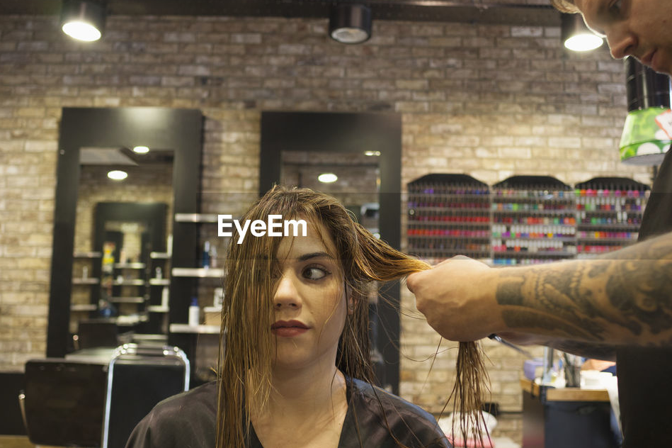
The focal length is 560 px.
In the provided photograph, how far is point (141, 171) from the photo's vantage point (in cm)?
460

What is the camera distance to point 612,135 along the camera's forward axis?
4.71 metres

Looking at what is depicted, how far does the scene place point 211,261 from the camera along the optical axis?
4055 mm

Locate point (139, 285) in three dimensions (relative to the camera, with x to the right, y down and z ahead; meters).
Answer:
(-1.59, 0.50, 4.51)

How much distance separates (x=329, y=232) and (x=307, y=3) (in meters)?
3.67

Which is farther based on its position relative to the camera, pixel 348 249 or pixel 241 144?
pixel 241 144

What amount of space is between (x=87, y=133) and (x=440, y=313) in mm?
4433

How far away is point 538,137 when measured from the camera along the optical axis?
15.4 feet

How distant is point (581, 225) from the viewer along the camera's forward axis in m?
1.04

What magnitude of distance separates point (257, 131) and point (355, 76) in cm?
94

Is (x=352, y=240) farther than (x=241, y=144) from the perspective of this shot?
No

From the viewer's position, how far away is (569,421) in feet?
10.5

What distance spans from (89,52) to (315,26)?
1927 millimetres

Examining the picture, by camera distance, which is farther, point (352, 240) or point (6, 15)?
point (6, 15)

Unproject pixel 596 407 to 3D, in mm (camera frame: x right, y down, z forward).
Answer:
(1483, 1046, 3187)

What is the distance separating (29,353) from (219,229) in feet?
14.2

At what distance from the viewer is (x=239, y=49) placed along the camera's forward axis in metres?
4.71

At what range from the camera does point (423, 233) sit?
1.93 metres

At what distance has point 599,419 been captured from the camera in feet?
10.4

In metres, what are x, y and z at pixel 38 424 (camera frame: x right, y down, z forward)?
(-1.79, 1.21, 3.34)

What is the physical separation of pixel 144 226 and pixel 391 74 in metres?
2.40
